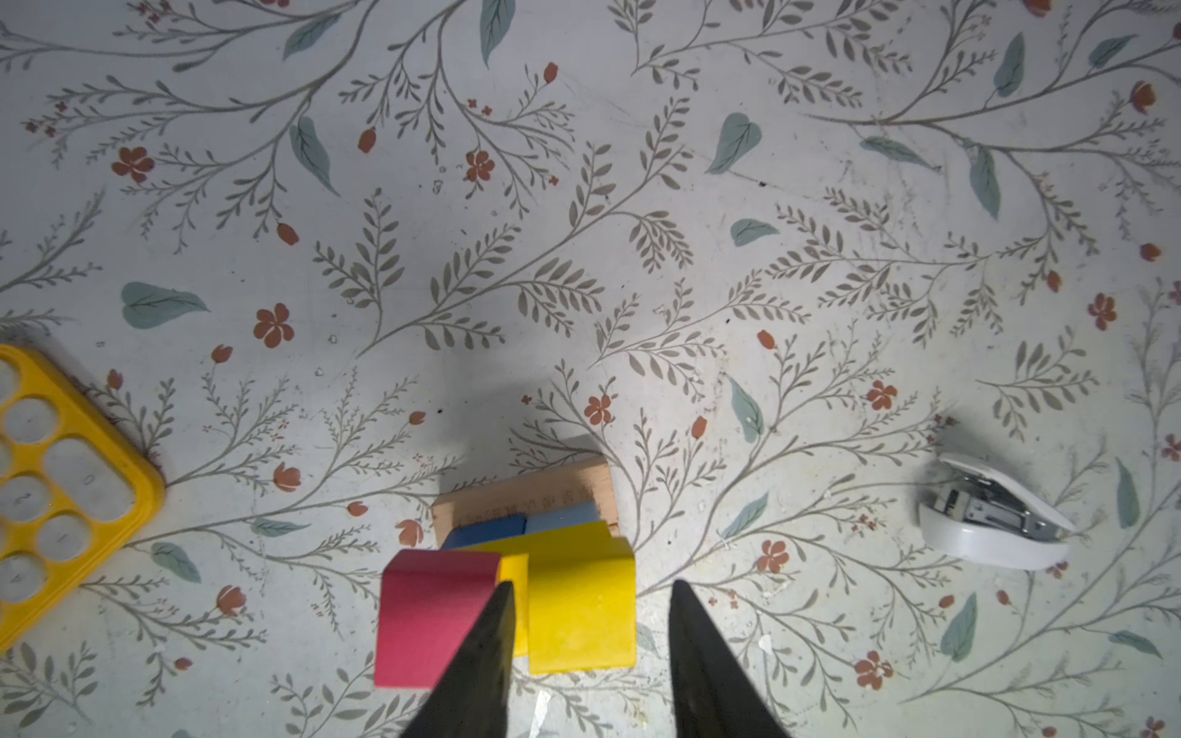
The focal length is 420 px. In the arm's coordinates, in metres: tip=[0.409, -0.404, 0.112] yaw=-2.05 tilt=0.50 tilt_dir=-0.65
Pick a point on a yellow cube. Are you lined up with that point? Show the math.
Yellow cube: at (583, 607)
Where the gripper would land: (580, 569)
Error right in the picture ~ 0.001 m
Error up in the picture ~ -0.010 m
Picture right, in the arm's axes = (cos(yaw), sin(yaw)) = (cos(-2.05), sin(-2.05)) = (-0.461, -0.887)
Picture up, in the arm's axes = (-sin(yaw), cos(yaw)) = (0.887, -0.461)
Move = error right * picture right + error up * picture up = 0.001 * (-0.461, -0.887) + (-0.010) * (0.887, -0.461) = (-0.009, 0.004) m
Goal = tip + move = (0.409, -0.404) + (-0.009, 0.004) = (0.400, -0.400) m
Length of the move = sqrt((-0.009)**2 + 0.004**2) = 0.010 m
Lined up (within 0.02 m)? 0.010 < 0.02, so yes
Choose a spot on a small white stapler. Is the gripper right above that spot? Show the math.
Small white stapler: at (990, 525)
Where the gripper would land: (580, 569)
Error right in the picture ~ 0.188 m
Error up in the picture ~ -0.013 m (as if seen from straight overhead; perspective puts the point's pixel above the landing spot)
Picture right, in the arm's axes = (cos(yaw), sin(yaw)) = (cos(-2.05), sin(-2.05)) = (-0.461, -0.887)
Picture up, in the arm's axes = (-sin(yaw), cos(yaw)) = (0.887, -0.461)
Move = error right * picture right + error up * picture up = 0.188 * (-0.461, -0.887) + (-0.013) * (0.887, -0.461) = (-0.098, -0.161) m
Goal = tip + move = (0.409, -0.404) + (-0.098, -0.161) = (0.311, -0.565) m
Length of the move = sqrt((-0.098)**2 + (-0.161)**2) = 0.188 m
Lined up (within 0.02 m)? 0.188 >= 0.02, so no
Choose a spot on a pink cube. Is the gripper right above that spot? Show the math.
Pink cube: at (427, 613)
Where the gripper would land: (580, 569)
Error right in the picture ~ -0.041 m
Error up in the picture ~ -0.009 m
Picture right, in the arm's axes = (cos(yaw), sin(yaw)) = (cos(-2.05), sin(-2.05)) = (-0.461, -0.887)
Picture up, in the arm's axes = (-sin(yaw), cos(yaw)) = (0.887, -0.461)
Move = error right * picture right + error up * picture up = -0.041 * (-0.461, -0.887) + (-0.009) * (0.887, -0.461) = (0.011, 0.041) m
Goal = tip + move = (0.409, -0.404) + (0.011, 0.041) = (0.420, -0.363) m
Length of the move = sqrt(0.011**2 + 0.041**2) = 0.042 m
Lined up (within 0.02 m)? 0.042 >= 0.02, so no
